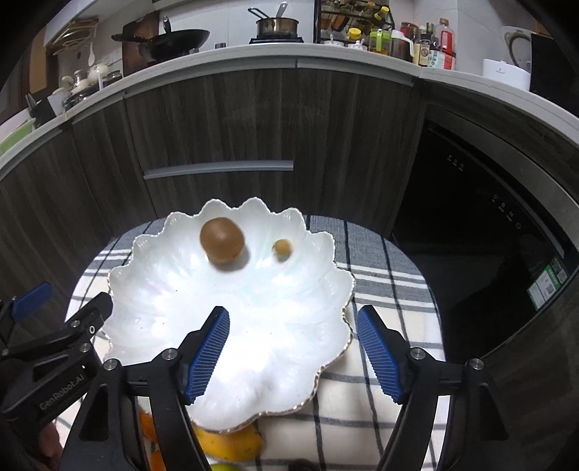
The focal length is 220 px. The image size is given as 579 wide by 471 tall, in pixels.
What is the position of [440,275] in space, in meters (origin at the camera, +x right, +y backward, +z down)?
(0.411, -0.523, 0.071)

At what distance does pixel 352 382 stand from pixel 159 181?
2.872ft

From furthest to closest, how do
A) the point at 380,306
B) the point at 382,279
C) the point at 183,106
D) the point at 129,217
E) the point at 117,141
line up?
the point at 129,217 → the point at 117,141 → the point at 183,106 → the point at 382,279 → the point at 380,306

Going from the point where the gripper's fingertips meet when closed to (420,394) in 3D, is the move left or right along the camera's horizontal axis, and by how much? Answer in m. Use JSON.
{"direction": "right", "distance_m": 0.039}

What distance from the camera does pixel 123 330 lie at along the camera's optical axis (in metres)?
0.189

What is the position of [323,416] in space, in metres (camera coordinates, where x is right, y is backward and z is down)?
(0.031, -0.175, 0.166)

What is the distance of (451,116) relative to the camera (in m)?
0.381

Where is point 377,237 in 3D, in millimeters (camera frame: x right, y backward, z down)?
(144, -363, -21)

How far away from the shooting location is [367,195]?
774 mm

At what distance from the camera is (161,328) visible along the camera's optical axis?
22.9 cm

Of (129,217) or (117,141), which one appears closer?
(117,141)

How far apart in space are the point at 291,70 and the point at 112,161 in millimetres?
760

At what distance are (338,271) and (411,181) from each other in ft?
2.007

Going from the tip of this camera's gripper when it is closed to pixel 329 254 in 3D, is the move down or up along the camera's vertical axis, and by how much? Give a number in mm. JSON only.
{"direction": "up", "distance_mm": 31}

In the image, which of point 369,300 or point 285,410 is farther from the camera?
point 369,300

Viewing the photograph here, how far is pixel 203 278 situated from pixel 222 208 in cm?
10.2

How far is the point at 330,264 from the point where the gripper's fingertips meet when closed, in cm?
12.3

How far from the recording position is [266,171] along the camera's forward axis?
71.6 cm

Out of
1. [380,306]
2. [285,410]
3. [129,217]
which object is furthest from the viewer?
[129,217]

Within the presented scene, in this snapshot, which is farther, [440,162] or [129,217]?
[129,217]

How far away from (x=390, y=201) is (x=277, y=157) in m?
0.453

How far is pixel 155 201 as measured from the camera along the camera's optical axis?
2.579 feet

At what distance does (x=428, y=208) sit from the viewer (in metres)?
0.573

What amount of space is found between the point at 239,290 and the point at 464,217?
1.659ft

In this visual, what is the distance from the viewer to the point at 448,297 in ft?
1.558

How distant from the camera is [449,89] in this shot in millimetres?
357

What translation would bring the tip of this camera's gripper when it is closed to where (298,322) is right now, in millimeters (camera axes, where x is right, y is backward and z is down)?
(5, -113, 46)
